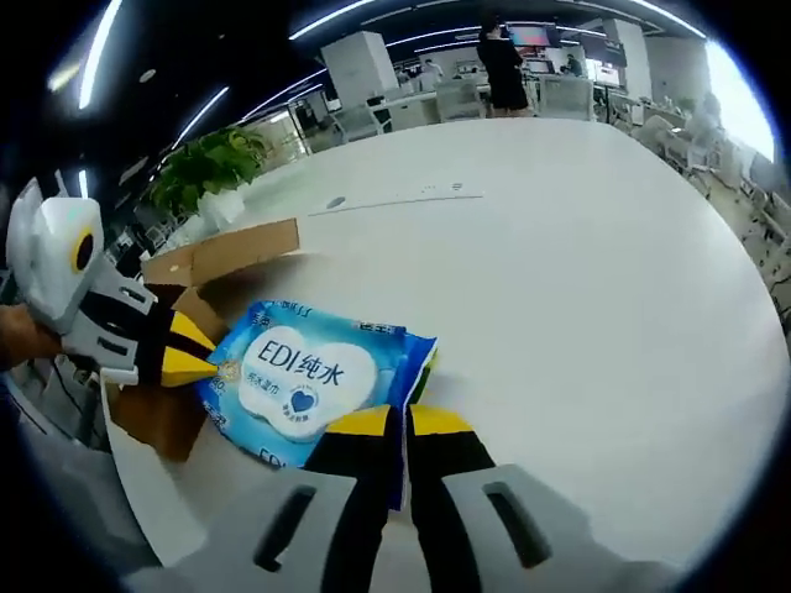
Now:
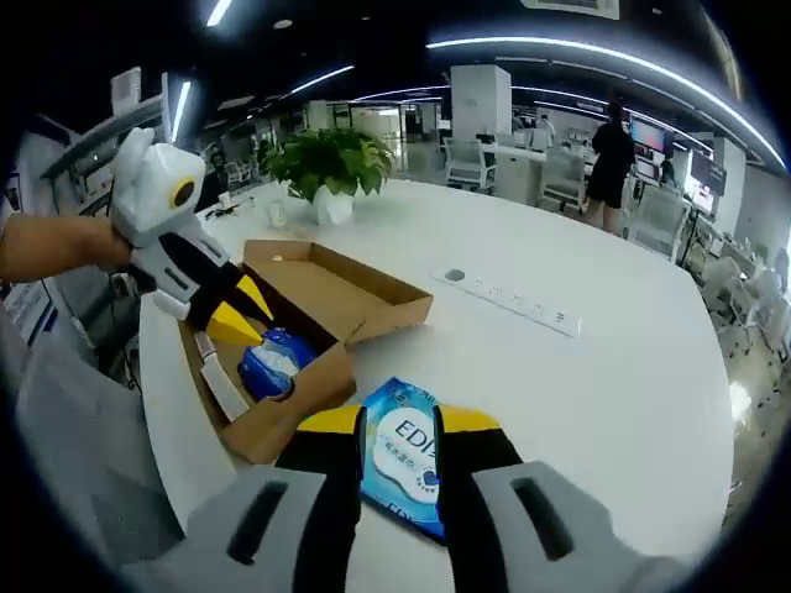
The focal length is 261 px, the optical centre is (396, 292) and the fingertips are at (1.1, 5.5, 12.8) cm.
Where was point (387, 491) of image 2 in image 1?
[256, 433]
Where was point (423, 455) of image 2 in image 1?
[288, 373]
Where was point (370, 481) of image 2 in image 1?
[241, 427]
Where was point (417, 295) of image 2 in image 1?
[277, 223]
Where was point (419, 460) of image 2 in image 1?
[285, 381]
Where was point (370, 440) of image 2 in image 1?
[236, 378]
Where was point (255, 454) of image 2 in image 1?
[159, 445]
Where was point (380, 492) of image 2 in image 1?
[250, 438]
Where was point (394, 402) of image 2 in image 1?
[260, 328]
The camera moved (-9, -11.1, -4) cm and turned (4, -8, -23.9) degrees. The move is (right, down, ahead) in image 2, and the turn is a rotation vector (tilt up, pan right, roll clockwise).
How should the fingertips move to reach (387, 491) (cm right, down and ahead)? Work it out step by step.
In image 1: (256, 433)
Lens distortion: too large to triangulate
Depth ≈ 17.5 cm
Right of the camera ≈ -0.8 cm
Down from the camera ≈ 17.0 cm
From the fingertips = (right, down, depth) − fingertips = (-0.8, 17.0, 17.5) − (1.1, 5.5, 12.8) = (-1.9, 11.5, 4.7) cm
Between the fingers? no
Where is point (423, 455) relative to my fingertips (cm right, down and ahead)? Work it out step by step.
In image 1: (288, 373)
Lens distortion: too large to triangulate
Depth ≈ 20.0 cm
Right of the camera ≈ 2.4 cm
Down from the camera ≈ 14.6 cm
From the fingertips = (right, down, depth) − fingertips = (2.4, 14.6, 20.0) − (1.1, 5.5, 12.8) = (1.3, 9.1, 7.2) cm
Between the fingers? no
